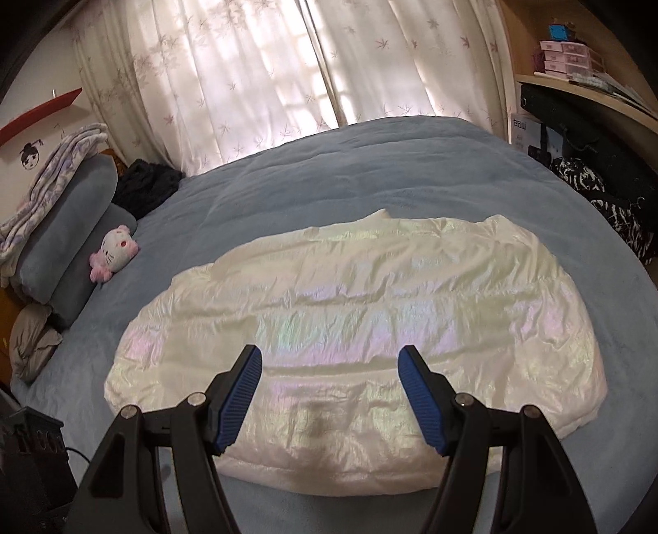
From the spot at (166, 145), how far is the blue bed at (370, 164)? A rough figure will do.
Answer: 126 cm
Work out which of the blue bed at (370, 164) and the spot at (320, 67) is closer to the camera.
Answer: the blue bed at (370, 164)
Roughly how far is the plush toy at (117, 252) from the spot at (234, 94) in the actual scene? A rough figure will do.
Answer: 93 cm
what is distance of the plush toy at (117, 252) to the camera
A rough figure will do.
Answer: 61 cm
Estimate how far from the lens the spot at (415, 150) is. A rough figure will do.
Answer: 61 cm
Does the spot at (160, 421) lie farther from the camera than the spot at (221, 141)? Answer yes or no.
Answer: no
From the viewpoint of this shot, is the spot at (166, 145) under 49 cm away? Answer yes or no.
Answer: no
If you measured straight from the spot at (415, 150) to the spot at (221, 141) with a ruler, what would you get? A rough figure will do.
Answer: 106 cm
